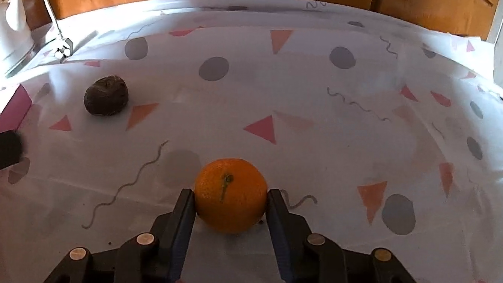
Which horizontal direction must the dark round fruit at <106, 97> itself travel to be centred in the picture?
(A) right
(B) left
(A) right
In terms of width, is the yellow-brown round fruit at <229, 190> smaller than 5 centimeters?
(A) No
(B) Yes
(B) Yes
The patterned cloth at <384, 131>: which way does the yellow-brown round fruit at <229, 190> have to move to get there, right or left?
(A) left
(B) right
(B) right
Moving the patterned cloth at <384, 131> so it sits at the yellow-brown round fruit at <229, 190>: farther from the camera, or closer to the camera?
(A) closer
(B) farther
(A) closer
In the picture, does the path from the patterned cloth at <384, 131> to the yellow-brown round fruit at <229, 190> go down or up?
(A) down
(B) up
(A) down
